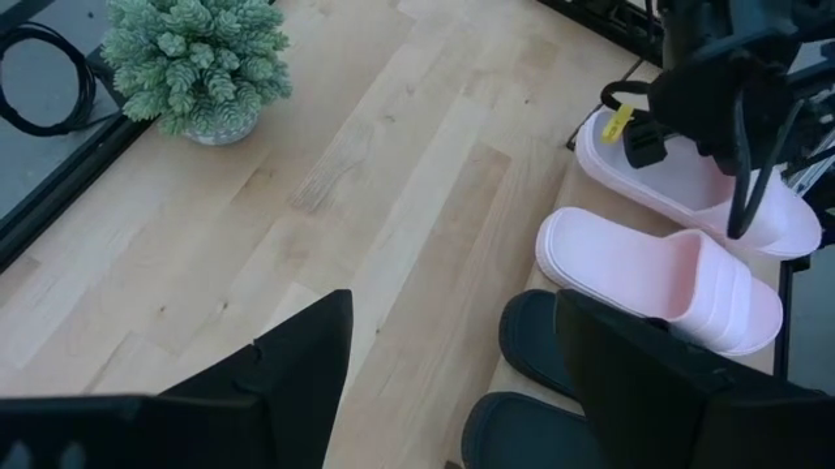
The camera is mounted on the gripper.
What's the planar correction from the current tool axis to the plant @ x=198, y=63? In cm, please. Left 18 centimetres, up 7 centimetres
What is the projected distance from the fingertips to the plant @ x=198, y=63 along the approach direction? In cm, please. 25 centimetres
